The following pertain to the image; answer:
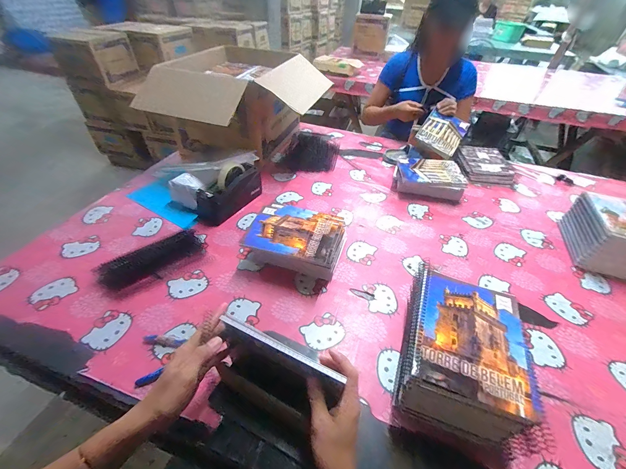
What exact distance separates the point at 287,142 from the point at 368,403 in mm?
979

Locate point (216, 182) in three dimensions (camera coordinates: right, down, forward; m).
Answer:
(-0.269, -0.146, 0.797)

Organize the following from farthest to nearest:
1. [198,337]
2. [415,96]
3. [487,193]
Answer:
[415,96] → [487,193] → [198,337]

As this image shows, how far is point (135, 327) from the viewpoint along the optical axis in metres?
0.56

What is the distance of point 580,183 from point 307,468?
1.31 m

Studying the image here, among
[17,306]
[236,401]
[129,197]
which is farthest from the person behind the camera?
[129,197]

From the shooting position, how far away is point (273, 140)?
1.06m

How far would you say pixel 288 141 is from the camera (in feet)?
3.88

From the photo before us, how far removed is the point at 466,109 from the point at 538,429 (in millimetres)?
1348

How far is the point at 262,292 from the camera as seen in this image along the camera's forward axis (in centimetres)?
63.9

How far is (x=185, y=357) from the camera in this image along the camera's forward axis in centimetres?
36.7

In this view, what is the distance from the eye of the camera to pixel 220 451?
434mm

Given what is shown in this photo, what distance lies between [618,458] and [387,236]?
559 mm

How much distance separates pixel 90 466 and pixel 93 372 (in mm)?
214

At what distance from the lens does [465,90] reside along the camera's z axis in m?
1.25

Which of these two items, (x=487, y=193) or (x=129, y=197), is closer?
(x=129, y=197)

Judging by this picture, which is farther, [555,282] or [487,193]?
[487,193]

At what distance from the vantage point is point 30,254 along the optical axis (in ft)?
2.31

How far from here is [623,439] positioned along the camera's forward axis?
0.46m

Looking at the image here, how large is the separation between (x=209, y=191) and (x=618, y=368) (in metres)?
0.97

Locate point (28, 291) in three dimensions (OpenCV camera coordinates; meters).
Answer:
(-0.617, 0.123, 0.619)

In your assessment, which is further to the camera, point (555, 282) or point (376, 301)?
point (555, 282)

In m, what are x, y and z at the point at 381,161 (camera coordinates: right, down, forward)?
(0.269, -0.287, 1.127)
